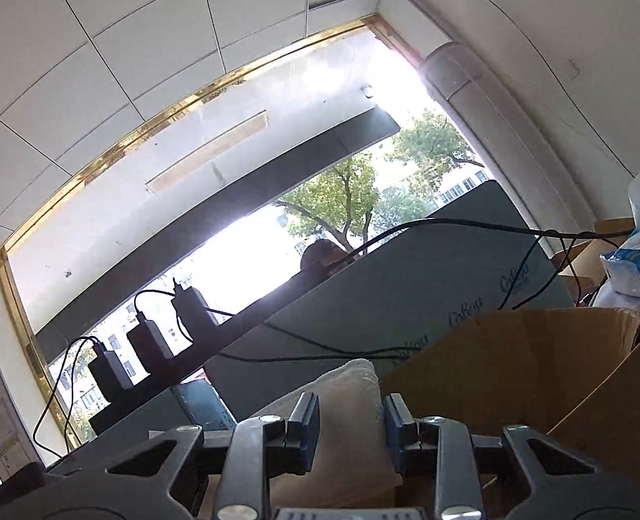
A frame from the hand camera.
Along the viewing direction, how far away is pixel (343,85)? Pixel (343,85) appears at a camera distance of 332.6 centimetres.
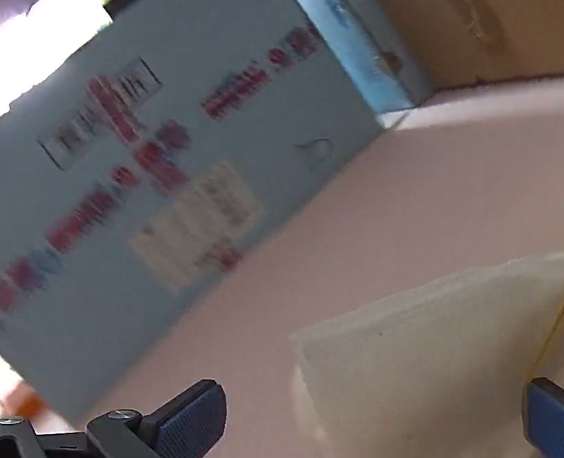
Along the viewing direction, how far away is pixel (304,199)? Pixel (304,199) appears at a camera distance of 54.1 centimetres.
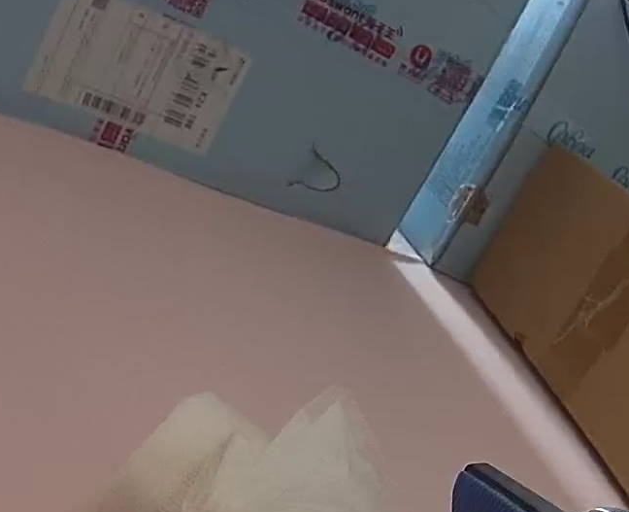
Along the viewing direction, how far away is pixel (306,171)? Pixel (306,171) appears at a camera distance of 50.3 centimetres.
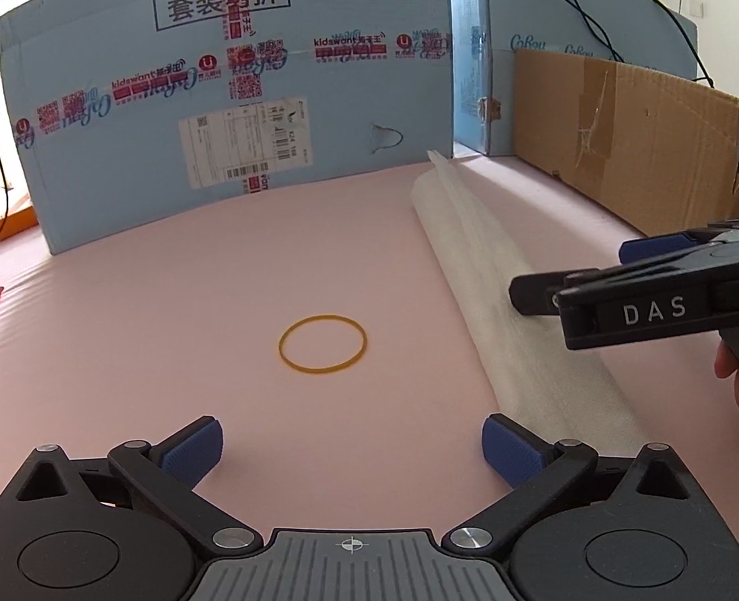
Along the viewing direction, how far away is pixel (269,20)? Pixel (269,20) appears at a camera distance of 30.8 centimetres.
